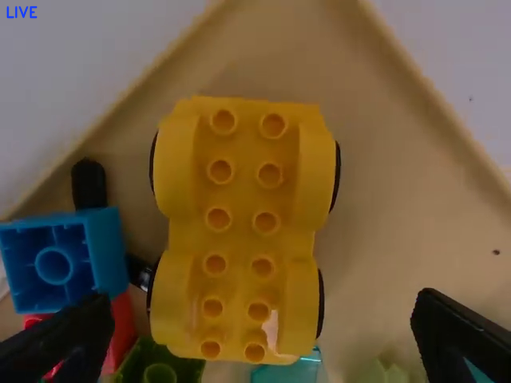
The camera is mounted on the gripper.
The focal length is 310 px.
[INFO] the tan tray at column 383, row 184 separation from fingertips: 3 inches.
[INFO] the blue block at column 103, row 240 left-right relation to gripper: Left.
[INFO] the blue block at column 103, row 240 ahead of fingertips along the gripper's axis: 1 inch.
